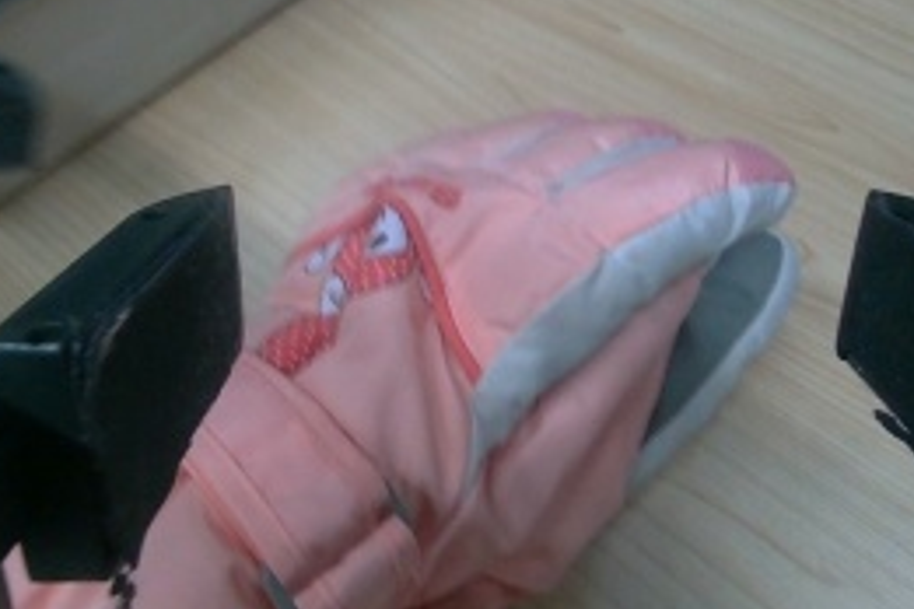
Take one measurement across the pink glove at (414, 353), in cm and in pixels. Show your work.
True size ≈ 9.6 cm
Opposite edges: (291, 261), (619, 507)
Size in pixels = √((619 - 291)² + (507 - 261)²) = 410 px
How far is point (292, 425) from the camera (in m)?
0.142
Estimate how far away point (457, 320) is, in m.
0.153
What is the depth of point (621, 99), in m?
0.310
